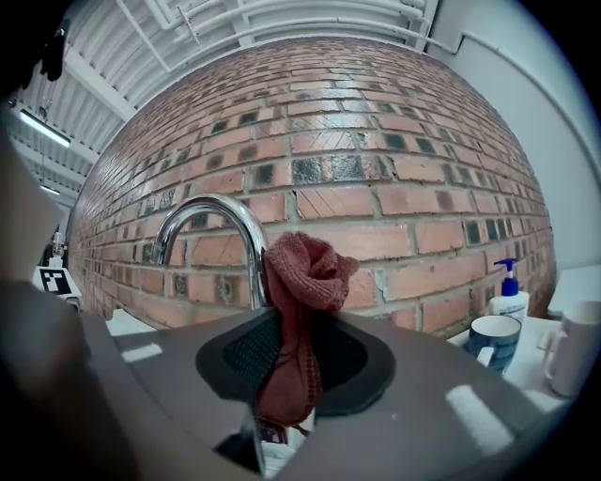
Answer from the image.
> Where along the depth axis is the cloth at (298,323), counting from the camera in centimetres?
10 cm
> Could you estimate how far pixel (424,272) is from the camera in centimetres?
16 cm
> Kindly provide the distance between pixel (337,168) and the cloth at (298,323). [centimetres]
22 cm
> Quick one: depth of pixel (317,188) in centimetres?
21 cm
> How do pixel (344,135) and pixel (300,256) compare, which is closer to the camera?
pixel (300,256)
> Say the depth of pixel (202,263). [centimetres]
21 cm
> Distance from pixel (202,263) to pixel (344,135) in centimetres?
34 cm
